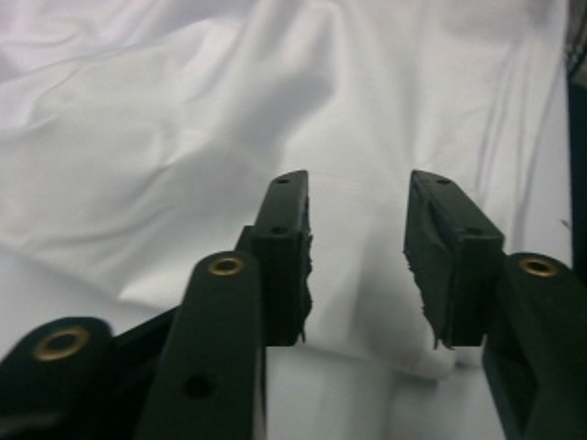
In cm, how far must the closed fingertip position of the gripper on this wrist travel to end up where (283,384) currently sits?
5.4

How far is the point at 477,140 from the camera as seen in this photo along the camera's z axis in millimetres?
151

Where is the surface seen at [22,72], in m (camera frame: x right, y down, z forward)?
(-0.142, -0.078, 0.223)

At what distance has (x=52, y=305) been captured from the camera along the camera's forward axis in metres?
0.151

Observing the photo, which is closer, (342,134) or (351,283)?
(351,283)

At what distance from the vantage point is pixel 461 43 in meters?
0.180

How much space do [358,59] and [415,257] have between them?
0.118 metres

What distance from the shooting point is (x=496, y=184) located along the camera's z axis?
5.50 inches

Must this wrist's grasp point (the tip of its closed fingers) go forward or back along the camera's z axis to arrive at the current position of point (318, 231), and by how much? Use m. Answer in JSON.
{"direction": "forward", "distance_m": 0.034}

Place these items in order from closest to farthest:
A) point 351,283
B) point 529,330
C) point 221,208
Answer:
point 529,330 < point 351,283 < point 221,208

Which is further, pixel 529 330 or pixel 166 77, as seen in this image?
pixel 166 77

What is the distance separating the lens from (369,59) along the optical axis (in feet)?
0.593

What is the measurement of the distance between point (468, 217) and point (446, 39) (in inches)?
5.42

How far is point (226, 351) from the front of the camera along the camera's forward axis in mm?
57

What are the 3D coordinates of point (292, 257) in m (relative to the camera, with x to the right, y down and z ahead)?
(0.000, 0.007, 0.079)

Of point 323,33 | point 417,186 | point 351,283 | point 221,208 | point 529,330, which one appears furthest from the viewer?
point 323,33

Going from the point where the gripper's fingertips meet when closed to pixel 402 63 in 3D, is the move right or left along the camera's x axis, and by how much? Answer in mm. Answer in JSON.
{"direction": "right", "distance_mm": 30}

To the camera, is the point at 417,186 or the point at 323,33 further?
the point at 323,33

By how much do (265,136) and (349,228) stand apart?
5.8cm

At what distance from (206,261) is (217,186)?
0.087 meters

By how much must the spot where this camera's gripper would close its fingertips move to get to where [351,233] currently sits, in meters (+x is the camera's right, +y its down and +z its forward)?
(0.001, 0.003, 0.032)

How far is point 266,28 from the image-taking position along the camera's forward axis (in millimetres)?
200

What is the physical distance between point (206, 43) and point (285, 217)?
0.517ft

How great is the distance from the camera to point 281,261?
7.9 cm

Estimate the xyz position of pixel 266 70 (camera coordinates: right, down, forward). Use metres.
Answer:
(-0.012, -0.070, 0.187)

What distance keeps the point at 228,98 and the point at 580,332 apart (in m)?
0.163

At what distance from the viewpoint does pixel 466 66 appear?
0.172m
